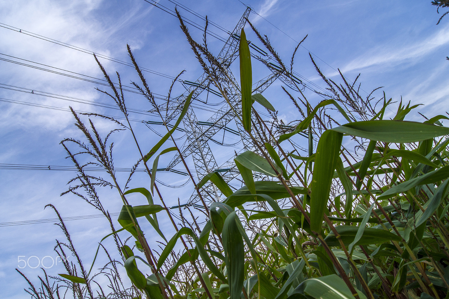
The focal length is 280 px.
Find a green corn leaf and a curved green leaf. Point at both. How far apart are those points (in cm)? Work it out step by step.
Green corn leaf: at (244, 80), depth ≈ 105.4 cm
Curved green leaf: at (323, 175), depth ≈ 88.8 cm
Difference across the image ≈ 41.6 cm
Depth difference = 105.4 - 88.8 = 16.6 cm
Distance = sqrt(difference across the image^2 + depth difference^2) = sqrt(41.6^2 + 16.6^2) = 44.8 cm
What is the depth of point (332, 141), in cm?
87.6
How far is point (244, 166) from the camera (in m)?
1.115
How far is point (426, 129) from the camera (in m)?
0.813
